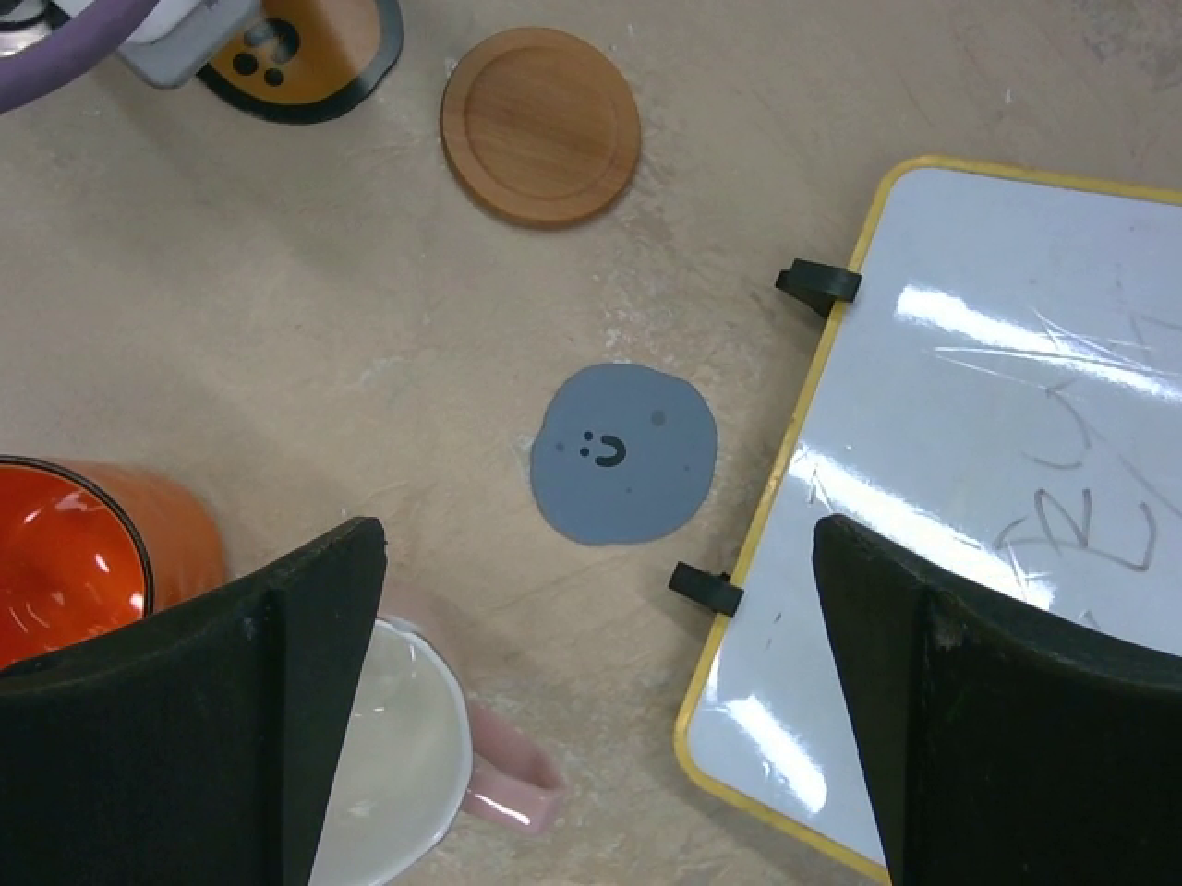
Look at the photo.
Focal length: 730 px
Would a finger opening of 3 cm be too small for the grey-blue coaster at (x=625, y=447)?
yes

I need the brown coaster at (x=314, y=56) at the grey-blue coaster at (x=625, y=447). Do I move it left or right in the picture?
right

Compared with the grey-blue coaster at (x=625, y=447), is the brown coaster at (x=314, y=56) down or up in the picture?
up

